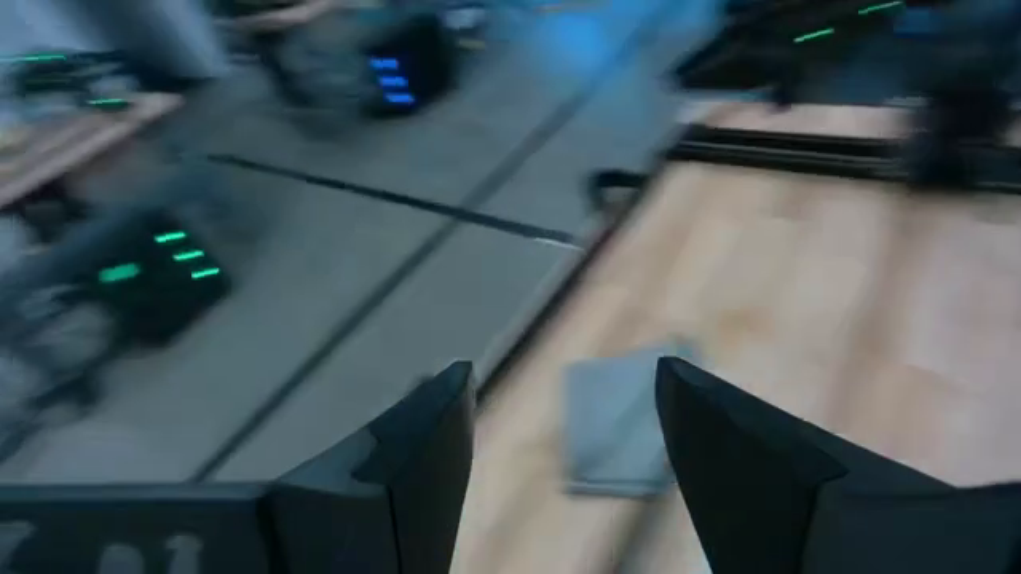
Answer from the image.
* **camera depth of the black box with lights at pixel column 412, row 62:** 334 cm
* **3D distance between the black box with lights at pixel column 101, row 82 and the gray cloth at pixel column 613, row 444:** 303 cm
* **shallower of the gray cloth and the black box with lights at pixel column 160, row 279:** the gray cloth
